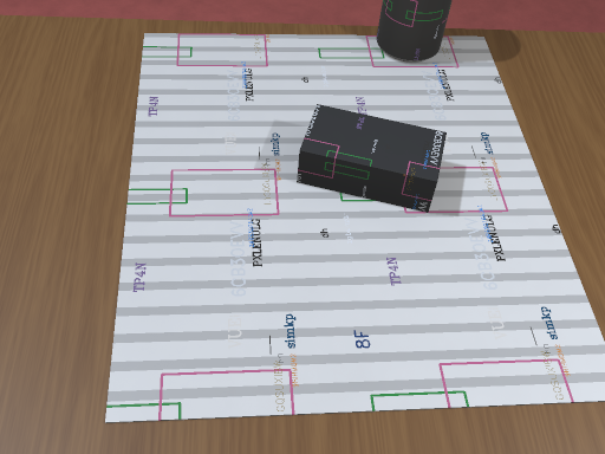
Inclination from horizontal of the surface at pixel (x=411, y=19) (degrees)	90
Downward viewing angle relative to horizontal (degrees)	50
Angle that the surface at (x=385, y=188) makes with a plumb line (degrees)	0
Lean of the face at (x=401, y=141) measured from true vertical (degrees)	90
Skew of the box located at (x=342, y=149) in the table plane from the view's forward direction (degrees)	80
